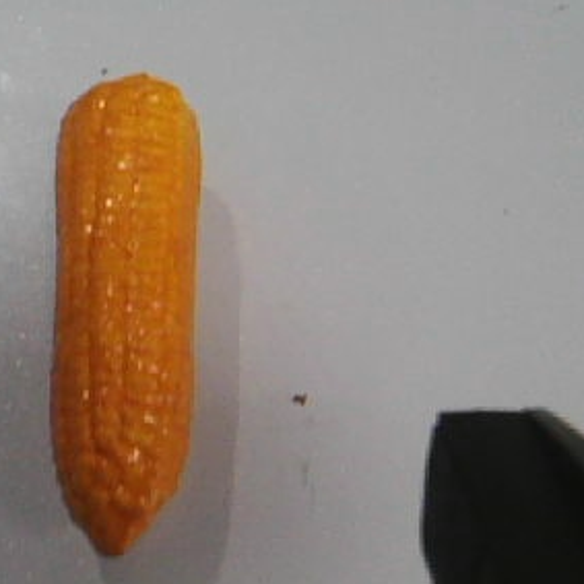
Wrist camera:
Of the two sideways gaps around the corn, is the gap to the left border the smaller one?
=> Yes.
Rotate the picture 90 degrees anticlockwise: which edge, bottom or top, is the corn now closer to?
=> Bottom.
